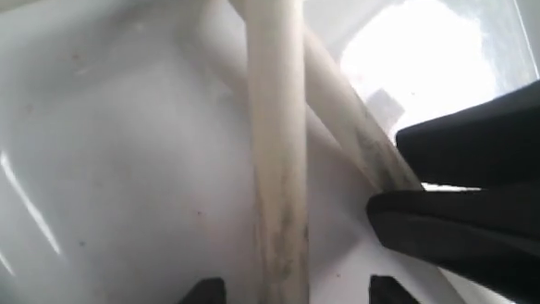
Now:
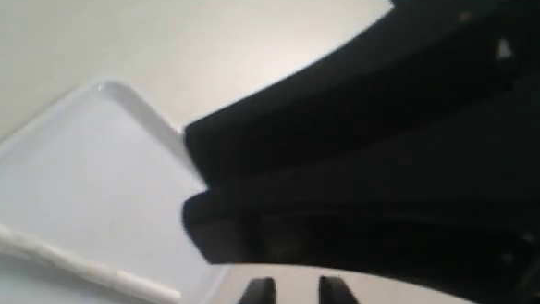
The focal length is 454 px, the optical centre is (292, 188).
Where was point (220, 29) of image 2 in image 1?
out of view
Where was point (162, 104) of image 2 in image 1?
out of view
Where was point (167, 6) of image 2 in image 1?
out of view
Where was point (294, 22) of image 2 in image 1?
out of view
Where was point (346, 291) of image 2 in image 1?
on the gripper
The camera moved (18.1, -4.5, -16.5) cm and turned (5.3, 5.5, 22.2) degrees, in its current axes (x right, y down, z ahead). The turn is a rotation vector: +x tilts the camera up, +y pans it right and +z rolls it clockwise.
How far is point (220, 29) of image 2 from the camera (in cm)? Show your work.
In image 1: out of view, so can't triangulate
Depth ≈ 50.0 cm
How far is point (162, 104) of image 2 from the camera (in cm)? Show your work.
In image 1: out of view, so can't triangulate
Depth ≈ 42.9 cm
